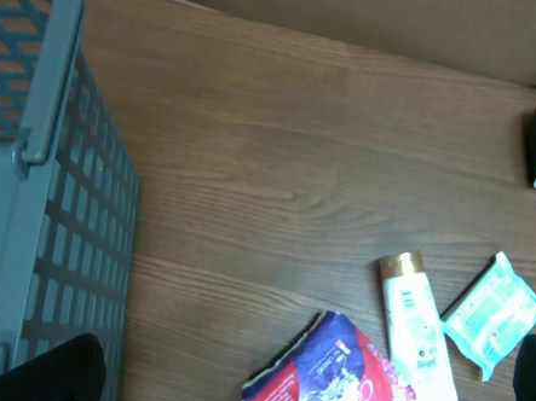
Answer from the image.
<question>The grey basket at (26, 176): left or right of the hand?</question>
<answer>Left</answer>
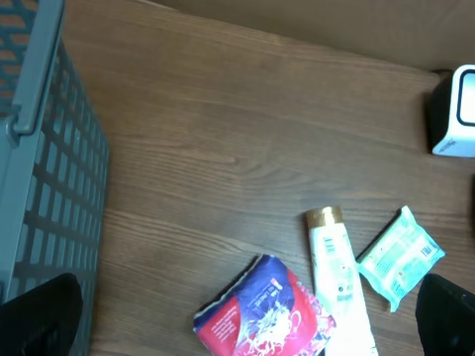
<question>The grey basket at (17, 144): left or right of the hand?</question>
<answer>Left</answer>
